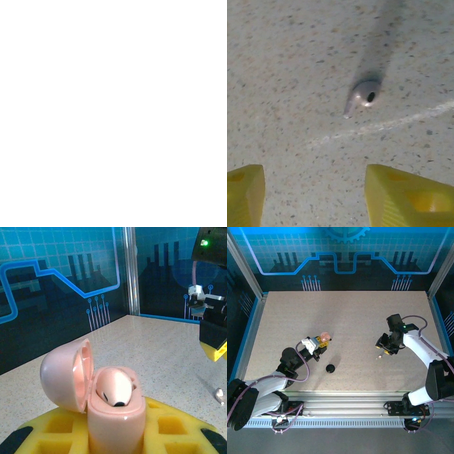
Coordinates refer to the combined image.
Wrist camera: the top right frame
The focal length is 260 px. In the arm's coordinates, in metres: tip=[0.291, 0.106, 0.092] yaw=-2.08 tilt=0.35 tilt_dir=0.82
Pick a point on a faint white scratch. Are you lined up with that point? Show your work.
Faint white scratch: pixel (395, 121)
Spot straight below the gripper: (354, 95)
Error right in the image ≈ 0.025 m
Error up in the image ≈ -0.019 m
Image right, in the arm's axes = (cos(yaw), sin(yaw)) = (cos(-2.08), sin(-2.08)) = (-0.487, -0.873)
Image up, in the arm's axes = (-sin(yaw), cos(yaw)) = (0.873, -0.487)
Move = error right × image right + error up × image up = 0.025 × (-0.487, -0.873) + (-0.019) × (0.873, -0.487) = (-0.029, -0.013) m
Target = tip + move = (0.291, 0.106) + (-0.029, -0.013) = (0.262, 0.093) m
Distance to move = √((-0.029)² + (-0.013)²) = 0.032 m
Lined up (within 0.02 m)? 0.032 ≥ 0.02, so no
